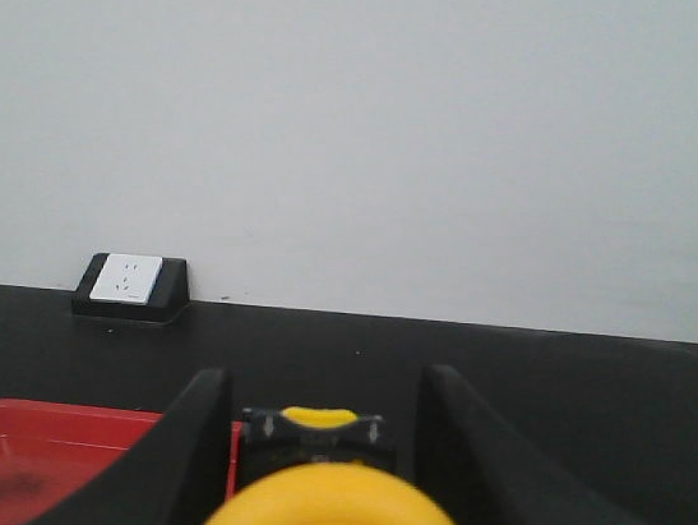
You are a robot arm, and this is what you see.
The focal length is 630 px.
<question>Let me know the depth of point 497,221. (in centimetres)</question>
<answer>88.7</answer>
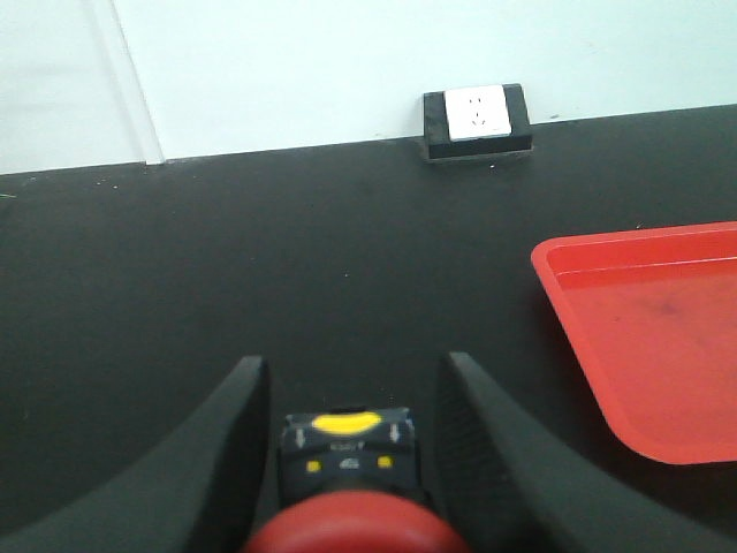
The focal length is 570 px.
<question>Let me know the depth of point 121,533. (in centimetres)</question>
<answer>6.0</answer>
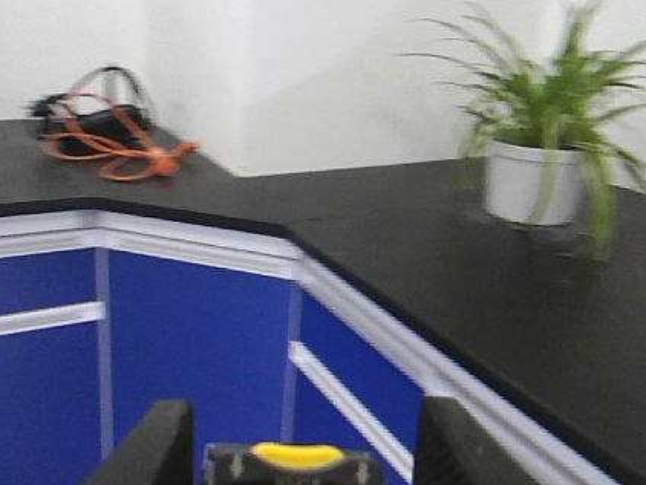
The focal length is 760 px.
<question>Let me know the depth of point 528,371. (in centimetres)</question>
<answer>79.6</answer>
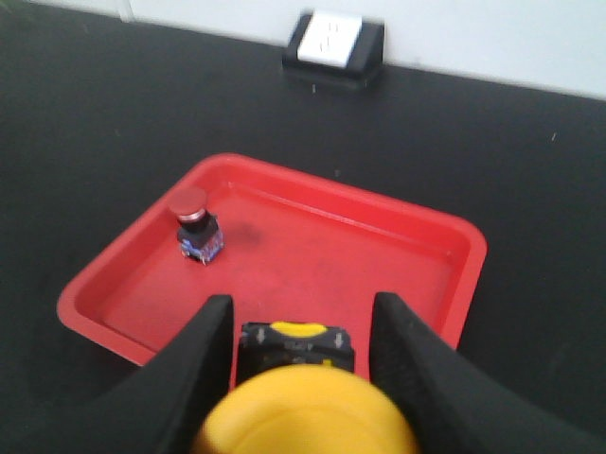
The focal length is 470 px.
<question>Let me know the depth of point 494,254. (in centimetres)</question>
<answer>47.1</answer>
